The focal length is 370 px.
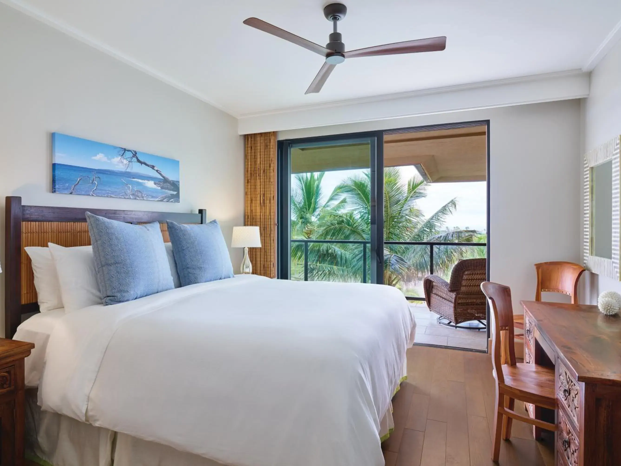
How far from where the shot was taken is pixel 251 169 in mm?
4687

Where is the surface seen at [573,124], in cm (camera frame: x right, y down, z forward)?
(247, -102, 355)

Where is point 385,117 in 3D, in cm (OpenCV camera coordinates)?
(79, -122, 396)

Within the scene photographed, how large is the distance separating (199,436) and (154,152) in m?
2.54

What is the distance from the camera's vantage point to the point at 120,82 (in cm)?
297

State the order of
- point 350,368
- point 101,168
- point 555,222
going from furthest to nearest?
point 555,222 → point 101,168 → point 350,368

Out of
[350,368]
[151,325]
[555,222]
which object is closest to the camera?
[350,368]

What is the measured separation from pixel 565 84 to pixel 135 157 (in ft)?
12.4

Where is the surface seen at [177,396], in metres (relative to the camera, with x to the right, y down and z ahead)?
(-0.57, 0.69, 1.58)

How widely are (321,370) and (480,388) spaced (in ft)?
6.90

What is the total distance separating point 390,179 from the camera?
6443 mm

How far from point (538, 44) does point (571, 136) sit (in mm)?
1189

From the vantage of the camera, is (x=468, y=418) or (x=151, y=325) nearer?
(x=151, y=325)

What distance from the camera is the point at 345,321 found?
73.3 inches

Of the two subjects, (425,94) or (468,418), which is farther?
(425,94)

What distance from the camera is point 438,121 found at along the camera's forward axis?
399cm

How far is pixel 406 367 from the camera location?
11.0ft

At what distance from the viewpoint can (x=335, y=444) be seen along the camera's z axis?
131 cm

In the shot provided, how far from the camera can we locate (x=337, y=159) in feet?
14.7

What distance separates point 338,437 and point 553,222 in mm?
3301

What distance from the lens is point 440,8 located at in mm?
2303

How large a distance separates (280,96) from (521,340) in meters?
3.24
